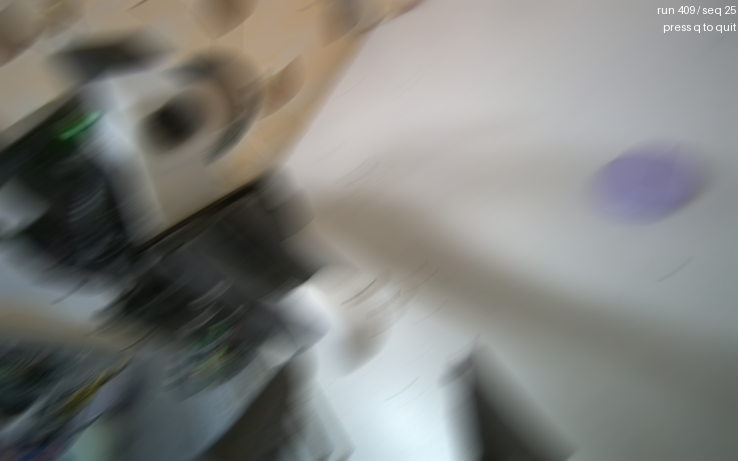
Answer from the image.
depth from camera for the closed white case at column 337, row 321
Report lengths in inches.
4.4
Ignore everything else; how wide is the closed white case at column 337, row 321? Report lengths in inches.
1.0
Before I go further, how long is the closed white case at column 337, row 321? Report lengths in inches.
1.8
